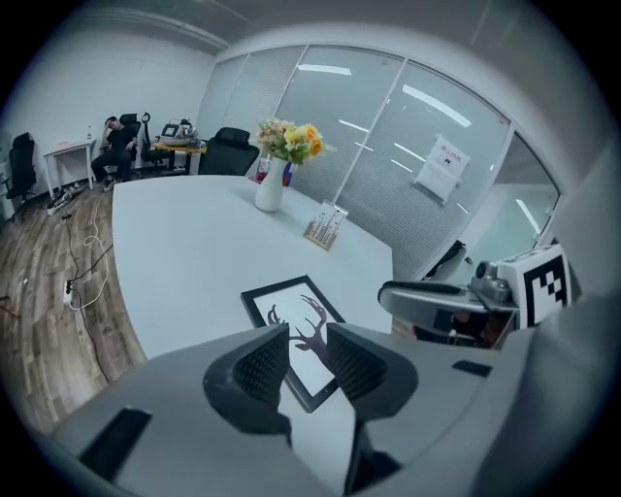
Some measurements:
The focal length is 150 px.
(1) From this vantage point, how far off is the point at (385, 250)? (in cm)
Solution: Around 75.8 cm.
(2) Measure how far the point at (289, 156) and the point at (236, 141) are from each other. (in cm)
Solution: Straight line: 118.5 cm.
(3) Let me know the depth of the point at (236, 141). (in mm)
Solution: The point at (236, 141) sits about 1098 mm away.
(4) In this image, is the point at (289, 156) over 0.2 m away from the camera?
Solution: yes
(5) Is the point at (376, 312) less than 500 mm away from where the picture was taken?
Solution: yes
